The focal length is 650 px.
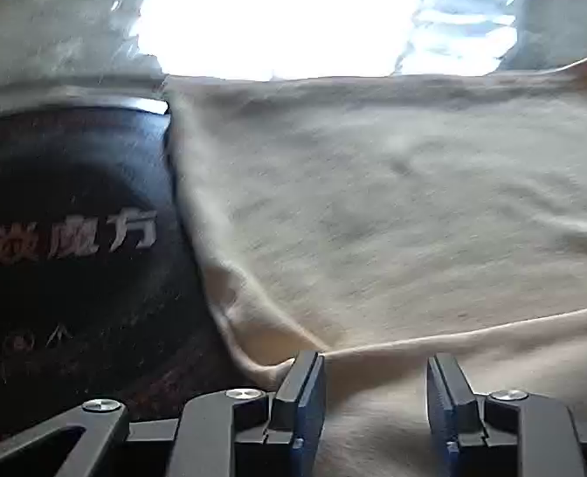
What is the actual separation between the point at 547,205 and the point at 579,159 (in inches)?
2.21

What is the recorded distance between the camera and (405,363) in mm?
183

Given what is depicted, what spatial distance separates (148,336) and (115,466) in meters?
0.12

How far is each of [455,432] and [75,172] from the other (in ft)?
0.74

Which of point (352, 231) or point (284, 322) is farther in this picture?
point (352, 231)

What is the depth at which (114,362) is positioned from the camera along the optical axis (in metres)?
0.20

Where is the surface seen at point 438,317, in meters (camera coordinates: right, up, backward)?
(0.050, -0.028, -0.221)

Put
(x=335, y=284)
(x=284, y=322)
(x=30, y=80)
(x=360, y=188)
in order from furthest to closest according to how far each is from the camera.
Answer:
(x=30, y=80) → (x=360, y=188) → (x=335, y=284) → (x=284, y=322)

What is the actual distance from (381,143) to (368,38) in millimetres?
136

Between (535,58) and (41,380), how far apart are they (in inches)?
14.69

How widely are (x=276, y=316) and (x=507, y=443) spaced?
0.11 meters

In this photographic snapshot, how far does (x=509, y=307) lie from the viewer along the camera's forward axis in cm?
22.5

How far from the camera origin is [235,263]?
230 millimetres

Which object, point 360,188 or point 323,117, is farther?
point 323,117

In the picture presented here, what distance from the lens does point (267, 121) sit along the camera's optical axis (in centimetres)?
32.0

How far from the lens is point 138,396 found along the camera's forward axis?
195 mm

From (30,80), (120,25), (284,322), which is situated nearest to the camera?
(284,322)

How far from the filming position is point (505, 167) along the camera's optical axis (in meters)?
0.30

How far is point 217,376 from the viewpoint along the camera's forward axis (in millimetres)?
203

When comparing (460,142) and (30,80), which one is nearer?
(460,142)

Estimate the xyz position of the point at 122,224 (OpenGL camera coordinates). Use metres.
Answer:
(-0.070, 0.005, -0.258)

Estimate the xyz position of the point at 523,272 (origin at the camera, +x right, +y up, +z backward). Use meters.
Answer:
(0.089, -0.014, -0.240)

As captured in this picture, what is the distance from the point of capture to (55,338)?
21.0cm
